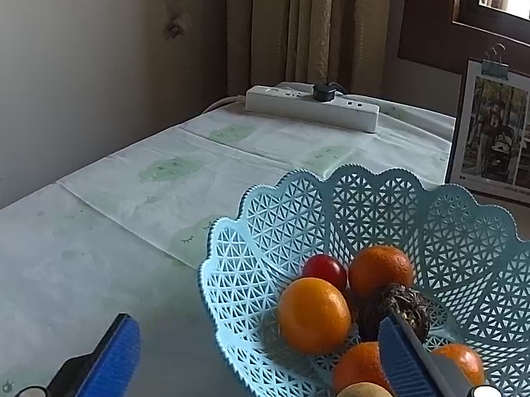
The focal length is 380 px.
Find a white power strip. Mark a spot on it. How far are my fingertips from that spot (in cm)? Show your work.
Where the fingertips would meet: at (256, 320), depth ≈ 13.1 cm
White power strip: at (341, 111), depth ≈ 49.1 cm
Forward = object depth - fingertip depth = 49.1 - 13.1 = 36.0 cm
Right of the fingertips ≈ 11.3 cm
Down from the fingertips ≈ -18.1 cm
Straight-line distance = sqrt(forward^2 + right^2 + down^2) = sqrt(36.0^2 + 11.3^2 + (-18.1)^2) = 41.8 cm
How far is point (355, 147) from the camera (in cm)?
43.8
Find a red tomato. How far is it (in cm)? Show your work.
Location: (321, 266)
Edge pixels: (306, 262), (347, 279)
Apparent span = sqrt((347 - 306)^2 + (279 - 262)^2) = 44 px
Real span ≈ 2.6 cm
Distance = focal length * real span / apparent span = 380 * 2.6 / 44 = 22.5 cm
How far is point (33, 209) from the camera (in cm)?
30.4
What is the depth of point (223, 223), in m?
0.21
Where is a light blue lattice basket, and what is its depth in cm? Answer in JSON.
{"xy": [497, 294], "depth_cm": 21.3}
